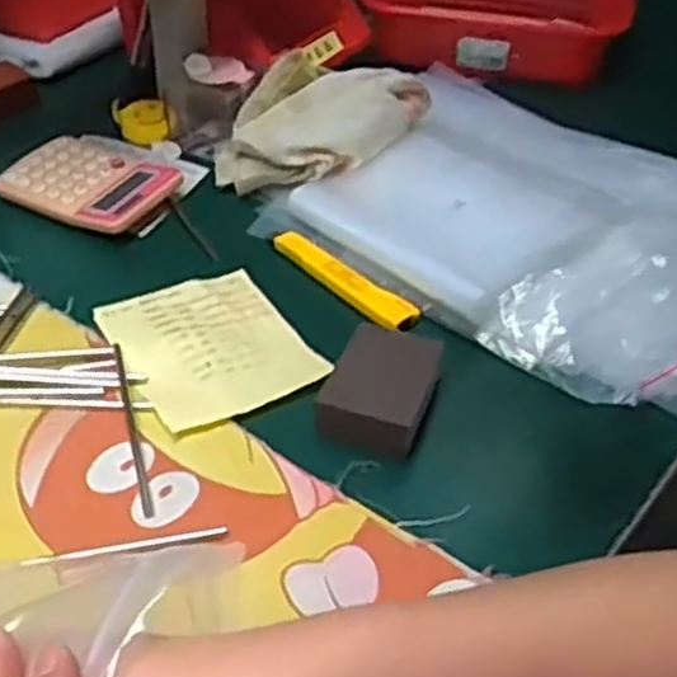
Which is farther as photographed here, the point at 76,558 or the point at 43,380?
the point at 43,380

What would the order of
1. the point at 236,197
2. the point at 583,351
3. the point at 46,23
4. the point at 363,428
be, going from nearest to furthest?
the point at 363,428, the point at 583,351, the point at 236,197, the point at 46,23

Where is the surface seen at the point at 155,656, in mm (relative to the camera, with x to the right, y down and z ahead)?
(-57, 99, 283)

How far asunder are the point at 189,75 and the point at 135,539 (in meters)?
0.369

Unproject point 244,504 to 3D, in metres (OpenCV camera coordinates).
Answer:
(-0.047, 0.083, 0.461)

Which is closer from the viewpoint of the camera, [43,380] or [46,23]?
[43,380]

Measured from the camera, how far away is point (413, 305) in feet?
1.869

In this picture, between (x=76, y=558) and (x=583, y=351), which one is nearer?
(x=76, y=558)

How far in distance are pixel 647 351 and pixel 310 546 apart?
0.746ft

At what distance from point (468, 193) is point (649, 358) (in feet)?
0.552

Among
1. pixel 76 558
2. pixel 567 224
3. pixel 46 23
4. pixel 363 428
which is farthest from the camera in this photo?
pixel 46 23

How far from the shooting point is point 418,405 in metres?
0.486

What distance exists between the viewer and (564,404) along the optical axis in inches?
20.34

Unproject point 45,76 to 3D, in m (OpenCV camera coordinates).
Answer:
(-0.233, -0.205, 0.766)

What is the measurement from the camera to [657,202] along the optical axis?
606 mm

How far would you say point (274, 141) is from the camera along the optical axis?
2.105ft

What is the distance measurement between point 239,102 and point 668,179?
291mm

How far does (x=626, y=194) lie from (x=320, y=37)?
294mm

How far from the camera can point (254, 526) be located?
45.1 cm

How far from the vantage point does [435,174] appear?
2.113 ft

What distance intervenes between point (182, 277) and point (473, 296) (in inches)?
7.17

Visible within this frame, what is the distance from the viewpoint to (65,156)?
67.9 centimetres

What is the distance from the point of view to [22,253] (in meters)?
0.616
